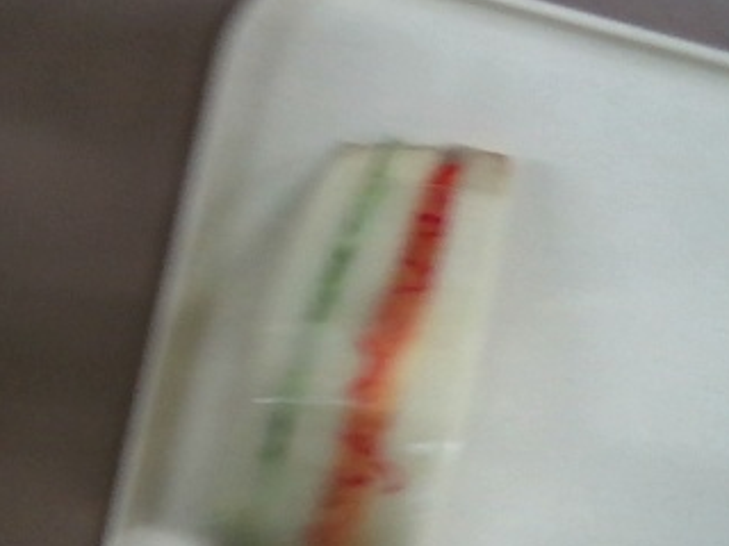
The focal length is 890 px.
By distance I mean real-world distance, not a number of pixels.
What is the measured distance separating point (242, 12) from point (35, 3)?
0.057m

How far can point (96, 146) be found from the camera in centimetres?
23.9

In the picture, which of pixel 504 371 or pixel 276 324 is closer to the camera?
pixel 276 324

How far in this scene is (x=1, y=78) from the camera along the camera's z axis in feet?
0.764

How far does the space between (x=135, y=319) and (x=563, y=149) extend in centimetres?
12.9

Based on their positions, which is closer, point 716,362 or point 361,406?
point 361,406

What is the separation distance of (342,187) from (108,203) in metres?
0.067

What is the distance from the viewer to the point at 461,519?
0.904 feet

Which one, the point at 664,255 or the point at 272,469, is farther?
the point at 664,255

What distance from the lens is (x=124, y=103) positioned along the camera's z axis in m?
0.236

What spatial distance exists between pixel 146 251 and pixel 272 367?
5.3cm

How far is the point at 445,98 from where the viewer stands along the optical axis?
238 mm

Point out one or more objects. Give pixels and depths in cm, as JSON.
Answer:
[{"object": "sandwich", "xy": [324, 426], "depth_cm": 21.9}]

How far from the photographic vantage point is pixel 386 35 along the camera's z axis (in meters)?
0.232

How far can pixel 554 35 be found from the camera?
0.234 meters

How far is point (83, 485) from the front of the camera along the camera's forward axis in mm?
270

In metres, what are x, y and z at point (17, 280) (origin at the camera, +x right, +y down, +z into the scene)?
(-0.102, 0.002, 0.250)

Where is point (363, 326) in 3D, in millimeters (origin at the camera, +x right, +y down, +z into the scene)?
(-1, 13, 222)
